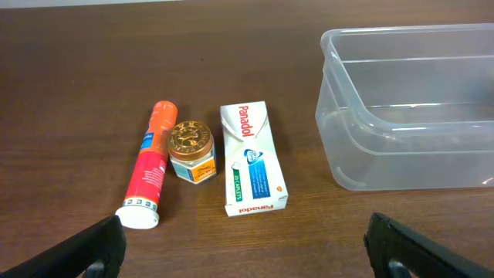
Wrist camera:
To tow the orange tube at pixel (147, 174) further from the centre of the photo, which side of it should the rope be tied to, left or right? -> Left
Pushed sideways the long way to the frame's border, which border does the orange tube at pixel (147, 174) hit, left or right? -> Right
